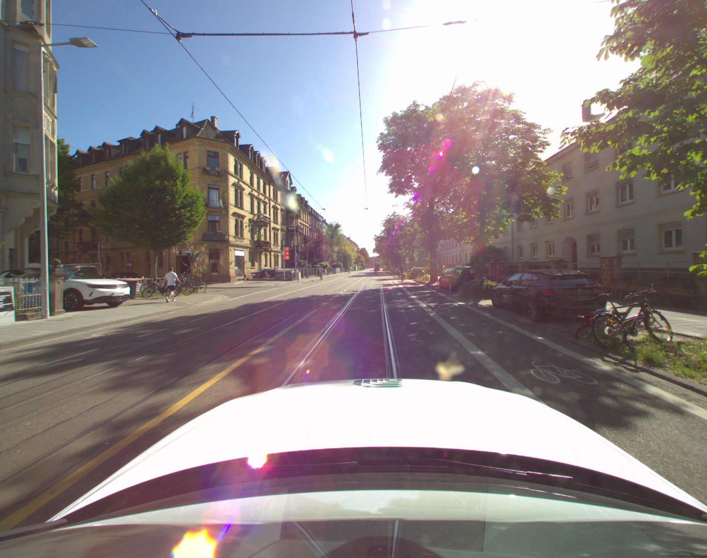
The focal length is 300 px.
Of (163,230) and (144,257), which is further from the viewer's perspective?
(144,257)

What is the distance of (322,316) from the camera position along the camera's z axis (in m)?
9.35

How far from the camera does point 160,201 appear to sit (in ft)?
60.1

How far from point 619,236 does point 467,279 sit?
10.3 m

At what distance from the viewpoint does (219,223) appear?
3404 cm

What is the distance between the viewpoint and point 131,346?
6.53 metres

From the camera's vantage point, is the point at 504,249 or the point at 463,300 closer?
the point at 463,300

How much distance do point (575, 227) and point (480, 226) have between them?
12531 millimetres

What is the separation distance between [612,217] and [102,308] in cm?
2757

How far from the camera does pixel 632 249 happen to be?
16.8 meters

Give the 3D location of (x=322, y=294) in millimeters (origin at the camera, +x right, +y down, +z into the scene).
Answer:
(-1691, 854, 17062)

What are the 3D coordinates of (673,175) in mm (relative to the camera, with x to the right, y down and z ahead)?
(5191, -1657, 4429)

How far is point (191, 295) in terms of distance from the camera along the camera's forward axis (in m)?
19.6

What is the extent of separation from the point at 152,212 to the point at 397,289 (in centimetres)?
1539

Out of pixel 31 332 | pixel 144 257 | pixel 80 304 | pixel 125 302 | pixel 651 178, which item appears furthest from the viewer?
pixel 144 257

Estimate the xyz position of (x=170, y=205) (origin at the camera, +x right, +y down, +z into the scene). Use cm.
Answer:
(-1104, -446, 1881)

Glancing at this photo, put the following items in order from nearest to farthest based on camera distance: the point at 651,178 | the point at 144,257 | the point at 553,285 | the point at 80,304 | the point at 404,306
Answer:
the point at 651,178
the point at 553,285
the point at 404,306
the point at 80,304
the point at 144,257

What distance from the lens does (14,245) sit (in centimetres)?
1600

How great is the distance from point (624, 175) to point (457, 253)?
52248 millimetres

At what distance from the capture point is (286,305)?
12.4m

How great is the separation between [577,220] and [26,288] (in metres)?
29.9

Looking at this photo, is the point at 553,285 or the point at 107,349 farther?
the point at 553,285

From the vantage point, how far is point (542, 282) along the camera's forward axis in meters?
7.91
